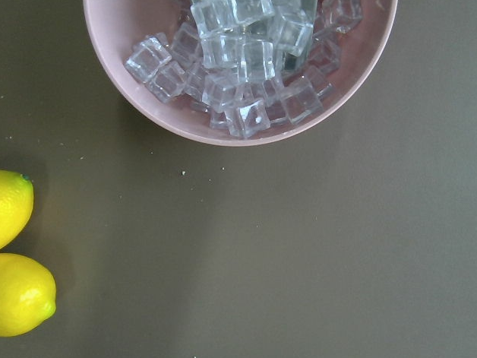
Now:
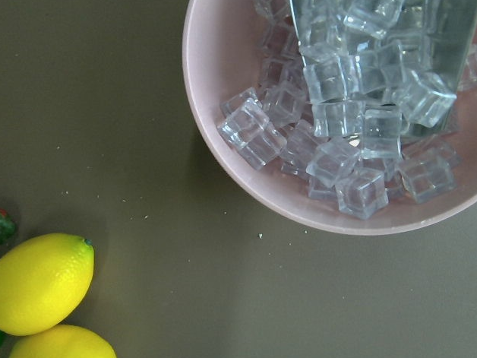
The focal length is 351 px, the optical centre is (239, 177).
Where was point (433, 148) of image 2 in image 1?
[307, 77]
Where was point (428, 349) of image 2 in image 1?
[332, 271]
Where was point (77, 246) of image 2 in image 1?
[15, 179]
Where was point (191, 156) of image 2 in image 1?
[121, 102]
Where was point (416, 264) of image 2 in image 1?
[320, 195]
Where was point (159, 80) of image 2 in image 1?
hidden
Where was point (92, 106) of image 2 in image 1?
[31, 58]
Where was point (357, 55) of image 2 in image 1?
out of view
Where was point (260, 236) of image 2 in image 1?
[183, 173]
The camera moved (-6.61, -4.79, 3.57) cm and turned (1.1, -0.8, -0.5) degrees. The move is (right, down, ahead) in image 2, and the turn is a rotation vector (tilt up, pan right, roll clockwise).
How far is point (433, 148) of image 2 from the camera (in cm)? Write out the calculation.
In image 1: (307, 77)
Lens distortion: small
Corrected for the turn = (307, 77) rotated by (-1.1, 0.8, 0.5) degrees = (313, 85)
Parallax in x = 313 − 433 = -120 px
Pixels from centre = 313 − 239 = 74 px
Depth = (focal length × move right − pixels from centre × move ahead) ÷ parallax = (351 × (-6.61) − 74 × 3.57) ÷ (-120) = (-2320.11 − 264.18) ÷ (-120) = -2584.29 ÷ (-120) = 21.5 cm
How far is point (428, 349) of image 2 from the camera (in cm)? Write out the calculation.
In image 1: (332, 271)
Lens distortion: small
Corrected for the turn = (332, 271) rotated by (-1.1, 0.8, 0.5) degrees = (337, 279)
Parallax in x = 337 − 428 = -91 px
Pixels from centre = 337 − 239 = 98 px
Depth = (focal length × move right − pixels from centre × move ahead) ÷ parallax = (351 × (-6.61) − 98 × 3.57) ÷ (-91) = (-2320.11 − 349.86) ÷ (-91) = -2669.97 ÷ (-91) = 29.3 cm
